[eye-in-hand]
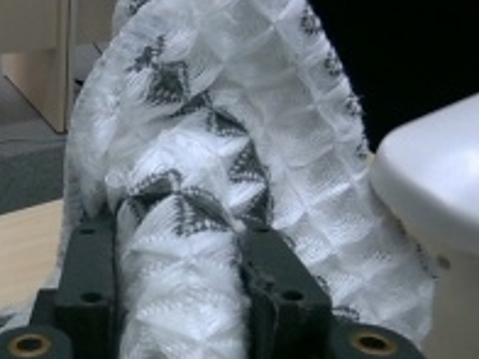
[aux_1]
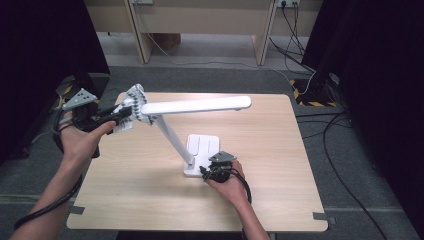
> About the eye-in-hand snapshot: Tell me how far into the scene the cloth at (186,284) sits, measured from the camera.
8.2 centimetres
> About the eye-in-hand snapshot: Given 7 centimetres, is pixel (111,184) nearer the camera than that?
no
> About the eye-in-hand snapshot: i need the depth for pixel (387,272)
13.1 centimetres
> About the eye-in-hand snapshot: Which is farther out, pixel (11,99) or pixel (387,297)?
pixel (11,99)
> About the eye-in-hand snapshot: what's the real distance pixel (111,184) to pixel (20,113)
201.3 centimetres
